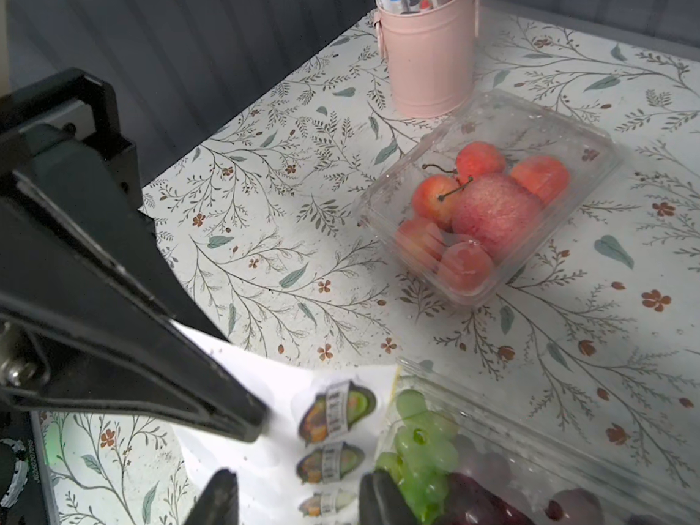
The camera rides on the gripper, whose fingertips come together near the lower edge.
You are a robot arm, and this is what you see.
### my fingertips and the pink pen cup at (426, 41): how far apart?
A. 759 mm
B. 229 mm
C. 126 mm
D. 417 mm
D.

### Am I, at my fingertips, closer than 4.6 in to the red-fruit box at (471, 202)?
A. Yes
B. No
B.

